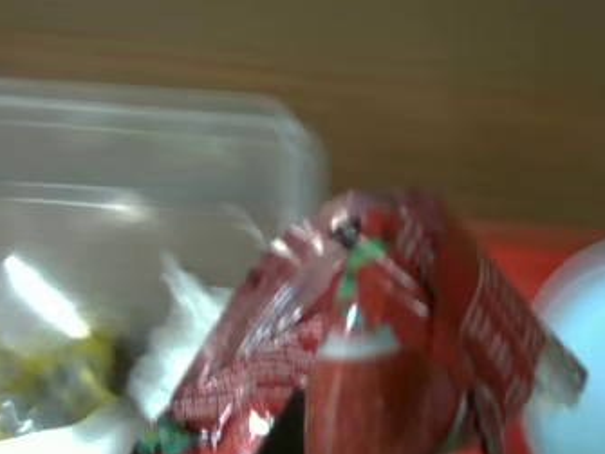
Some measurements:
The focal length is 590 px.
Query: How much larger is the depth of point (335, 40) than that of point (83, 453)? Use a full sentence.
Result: Relative to point (83, 453), point (335, 40) is further back by 7.6 cm.
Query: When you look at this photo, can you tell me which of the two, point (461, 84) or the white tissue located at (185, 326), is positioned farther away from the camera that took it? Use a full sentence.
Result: Seen from the camera, of point (461, 84) and the white tissue located at (185, 326) the further one is point (461, 84).
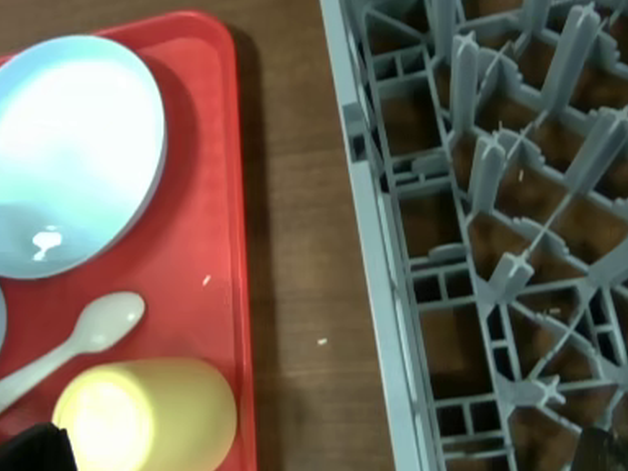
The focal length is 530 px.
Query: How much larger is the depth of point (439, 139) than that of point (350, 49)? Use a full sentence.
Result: Relative to point (350, 49), point (439, 139) is further back by 6.3 cm.
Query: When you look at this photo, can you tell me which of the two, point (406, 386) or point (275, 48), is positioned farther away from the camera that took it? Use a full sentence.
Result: Seen from the camera, of point (406, 386) and point (275, 48) the further one is point (275, 48).
